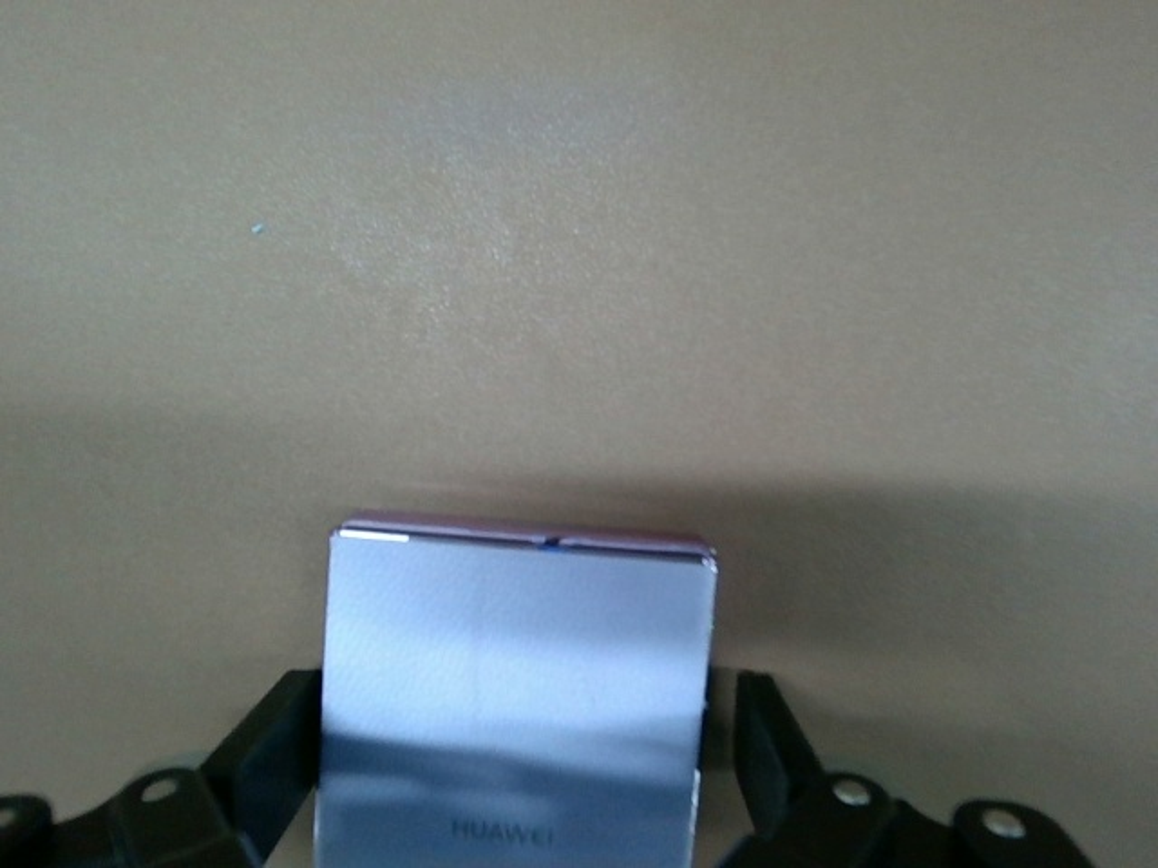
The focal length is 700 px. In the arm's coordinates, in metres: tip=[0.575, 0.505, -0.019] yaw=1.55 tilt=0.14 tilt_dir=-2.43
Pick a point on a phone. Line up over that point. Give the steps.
Phone: at (516, 689)
Going straight down, the gripper lands at: (537, 691)
Gap right in the image ≈ 0.001 m
Gap up in the image ≈ 0.012 m
Image right, in the arm's axes = (cos(yaw), sin(yaw)) = (cos(1.55), sin(1.55)) = (0.021, 1.000)
Image up, in the arm's axes = (-sin(yaw), cos(yaw)) = (-1.000, 0.021)
Move = gap right · image right + gap up · image up = 0.001 · (0.021, 1.000) + 0.012 · (-1.000, 0.021) = (-0.012, 0.001) m
Goal = tip + move = (0.575, 0.505) + (-0.012, 0.001) = (0.563, 0.506) m
Distance to move = √((-0.012)² + 0.001²) = 0.012 m
Lined up to begin with (within 0.02 m)? 0.012 < 0.02, so yes
